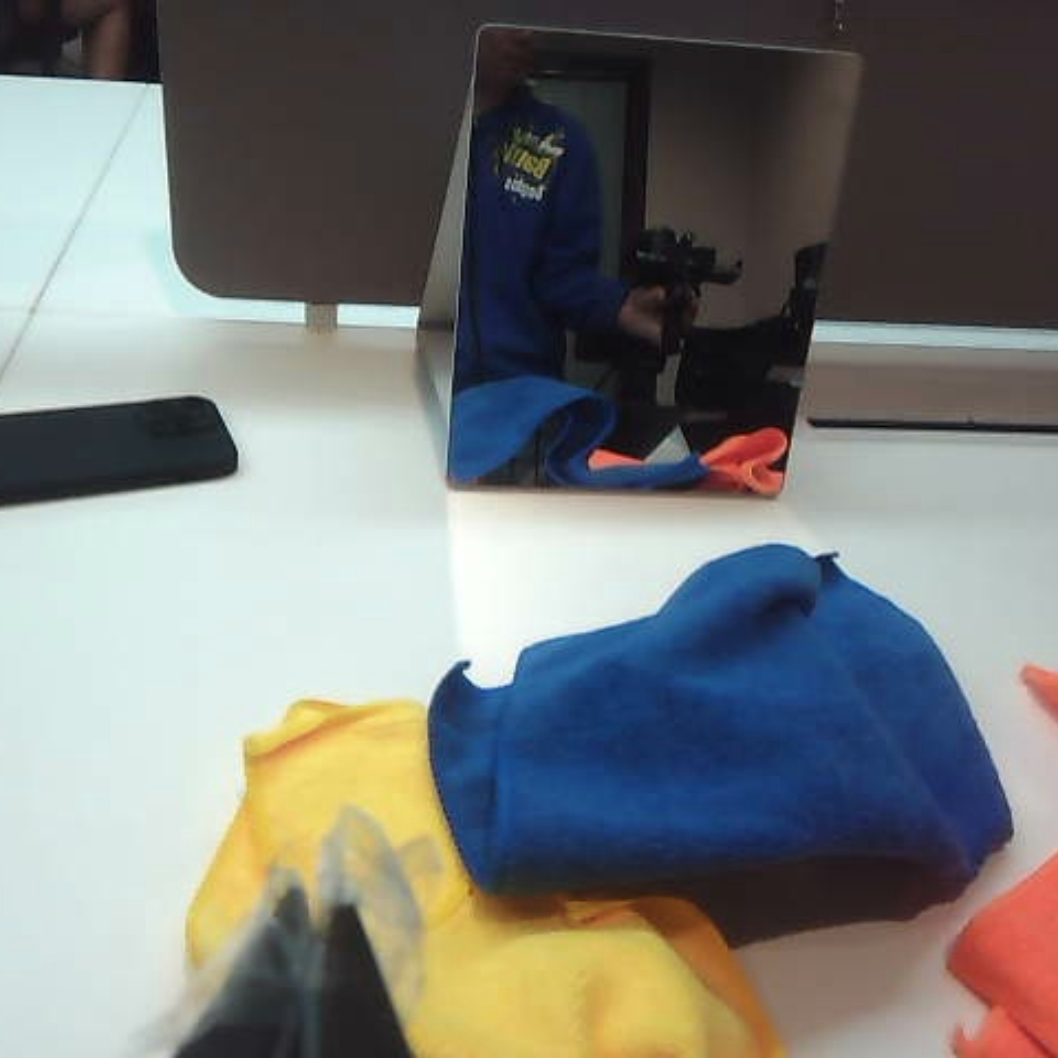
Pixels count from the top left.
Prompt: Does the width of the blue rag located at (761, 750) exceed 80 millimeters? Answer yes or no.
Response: Yes

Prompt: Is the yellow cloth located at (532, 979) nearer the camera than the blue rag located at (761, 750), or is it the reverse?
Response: The yellow cloth

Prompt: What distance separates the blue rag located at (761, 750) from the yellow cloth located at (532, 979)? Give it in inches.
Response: 4.2 inches

